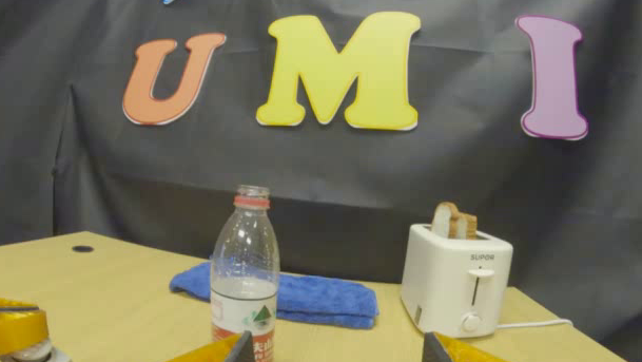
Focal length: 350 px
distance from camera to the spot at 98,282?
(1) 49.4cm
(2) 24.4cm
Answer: (1) 49.4cm
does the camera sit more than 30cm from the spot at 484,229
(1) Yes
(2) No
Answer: (1) Yes
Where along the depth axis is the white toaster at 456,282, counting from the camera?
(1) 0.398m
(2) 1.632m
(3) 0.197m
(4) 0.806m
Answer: (1) 0.398m
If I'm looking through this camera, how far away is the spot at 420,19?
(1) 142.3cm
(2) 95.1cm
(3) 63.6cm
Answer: (3) 63.6cm
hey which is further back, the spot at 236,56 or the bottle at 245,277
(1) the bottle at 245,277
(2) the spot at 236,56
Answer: (2) the spot at 236,56
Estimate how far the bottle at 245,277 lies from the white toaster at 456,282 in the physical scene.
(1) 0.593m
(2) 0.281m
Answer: (2) 0.281m
